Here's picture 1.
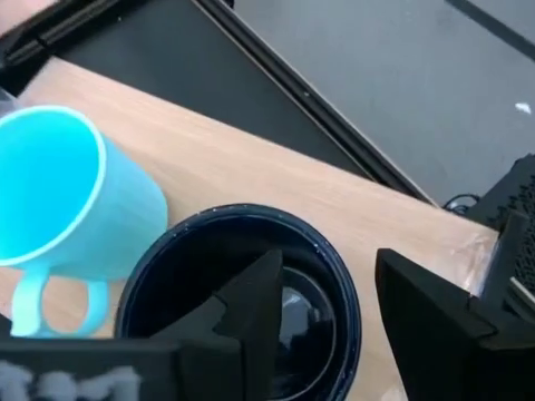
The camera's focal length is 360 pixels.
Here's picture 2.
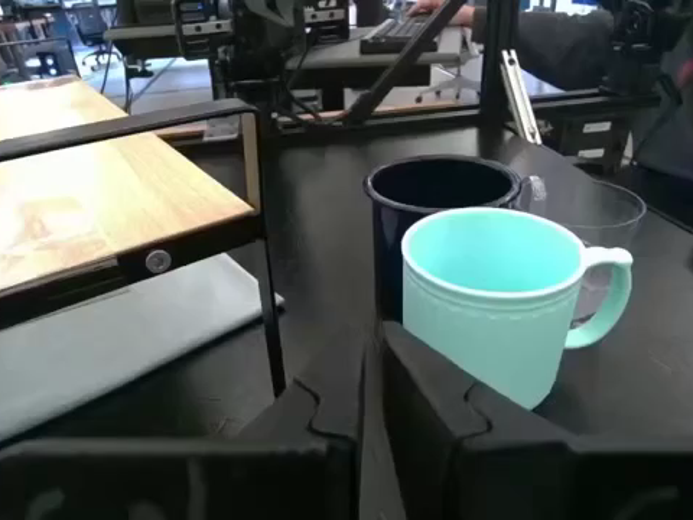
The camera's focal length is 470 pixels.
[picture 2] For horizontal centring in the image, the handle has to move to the left.
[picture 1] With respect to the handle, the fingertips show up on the right side of the frame.
